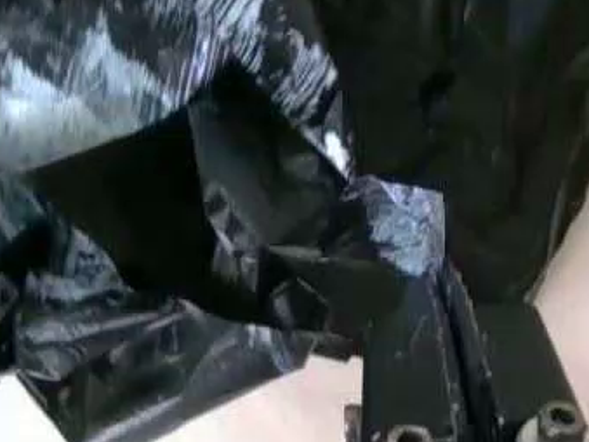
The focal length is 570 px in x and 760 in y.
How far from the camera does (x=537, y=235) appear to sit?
1.080 ft

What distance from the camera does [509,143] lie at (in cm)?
31.1

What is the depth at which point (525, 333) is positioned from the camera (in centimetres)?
10.9

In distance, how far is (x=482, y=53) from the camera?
0.301 m

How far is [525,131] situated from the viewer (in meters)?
0.308

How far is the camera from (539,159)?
313mm

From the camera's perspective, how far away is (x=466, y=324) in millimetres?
113

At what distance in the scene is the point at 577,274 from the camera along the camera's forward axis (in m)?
0.397

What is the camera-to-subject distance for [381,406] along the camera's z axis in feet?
0.325
